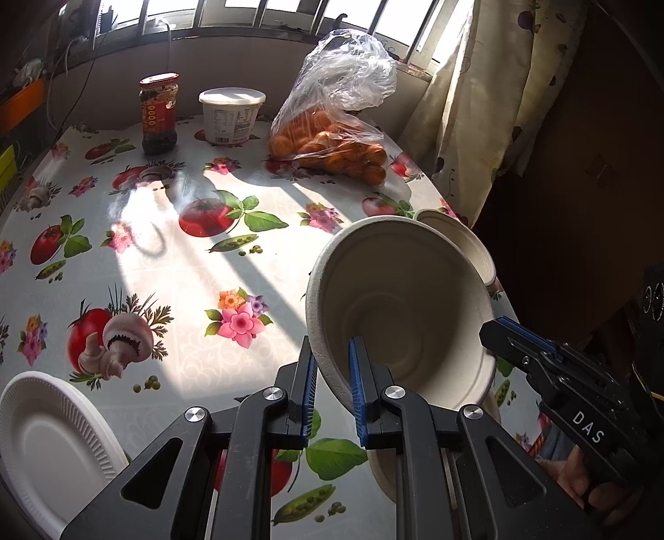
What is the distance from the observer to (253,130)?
0.445m

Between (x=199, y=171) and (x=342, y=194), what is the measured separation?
0.220m

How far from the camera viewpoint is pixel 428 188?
420 millimetres

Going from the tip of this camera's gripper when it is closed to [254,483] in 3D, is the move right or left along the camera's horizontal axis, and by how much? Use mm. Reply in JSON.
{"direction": "left", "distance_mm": 17}

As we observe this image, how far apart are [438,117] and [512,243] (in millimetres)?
571

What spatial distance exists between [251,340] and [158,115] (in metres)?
0.372

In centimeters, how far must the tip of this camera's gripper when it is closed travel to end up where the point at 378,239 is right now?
7.3

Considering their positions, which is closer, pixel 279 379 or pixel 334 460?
pixel 279 379

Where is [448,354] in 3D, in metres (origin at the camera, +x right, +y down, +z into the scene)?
(0.083, 0.053, 0.159)

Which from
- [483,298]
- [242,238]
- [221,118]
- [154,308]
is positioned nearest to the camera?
[483,298]

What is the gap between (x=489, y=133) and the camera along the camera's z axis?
423 mm

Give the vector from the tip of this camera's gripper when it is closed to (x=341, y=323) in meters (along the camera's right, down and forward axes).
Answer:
(0.007, -0.007, 0.028)

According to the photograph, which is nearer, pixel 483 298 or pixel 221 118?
pixel 483 298

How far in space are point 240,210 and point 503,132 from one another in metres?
0.574

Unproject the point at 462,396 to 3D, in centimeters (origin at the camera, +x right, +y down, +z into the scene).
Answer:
(8.1, 7.2, 12.8)

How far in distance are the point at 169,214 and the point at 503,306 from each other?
475 millimetres

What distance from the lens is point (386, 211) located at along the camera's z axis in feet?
1.237

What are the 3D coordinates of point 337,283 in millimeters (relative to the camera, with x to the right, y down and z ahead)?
(4, 3, 149)

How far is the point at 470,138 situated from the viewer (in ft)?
1.476

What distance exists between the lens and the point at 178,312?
197mm

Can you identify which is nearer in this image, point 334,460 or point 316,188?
point 334,460

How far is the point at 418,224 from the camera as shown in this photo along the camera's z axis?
16.2 centimetres

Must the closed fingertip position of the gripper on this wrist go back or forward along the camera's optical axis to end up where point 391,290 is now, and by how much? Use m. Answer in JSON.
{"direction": "forward", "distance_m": 0.048}

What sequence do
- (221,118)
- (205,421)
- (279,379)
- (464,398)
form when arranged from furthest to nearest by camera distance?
1. (221,118)
2. (464,398)
3. (279,379)
4. (205,421)

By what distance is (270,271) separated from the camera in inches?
9.91

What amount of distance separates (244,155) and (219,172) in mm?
70

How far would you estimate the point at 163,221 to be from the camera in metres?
0.247
